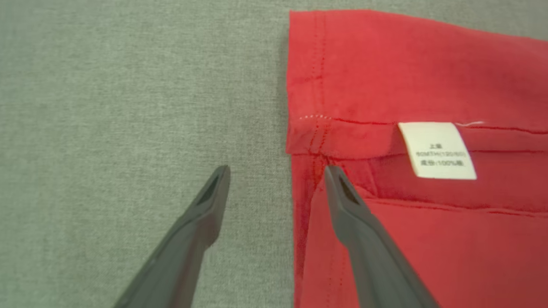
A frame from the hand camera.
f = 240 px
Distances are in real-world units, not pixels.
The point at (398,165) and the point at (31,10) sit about 10.0 in from each other.
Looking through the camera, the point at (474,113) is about 4.6 in away.
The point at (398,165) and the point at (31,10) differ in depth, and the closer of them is the point at (398,165).
